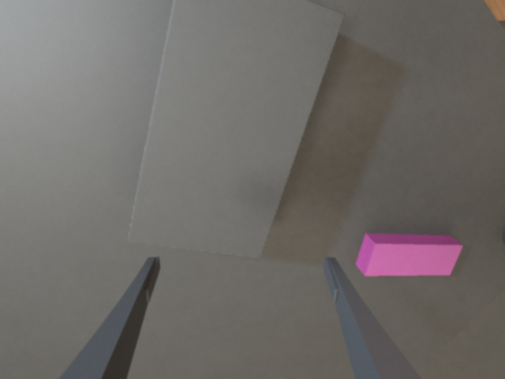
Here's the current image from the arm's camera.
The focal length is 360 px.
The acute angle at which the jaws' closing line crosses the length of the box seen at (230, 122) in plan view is 74°.
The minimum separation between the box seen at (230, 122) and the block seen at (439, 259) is 5.7 inches.
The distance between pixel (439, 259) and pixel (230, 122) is 12.5 inches.
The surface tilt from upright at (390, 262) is 90°.
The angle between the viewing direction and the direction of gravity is 28°.
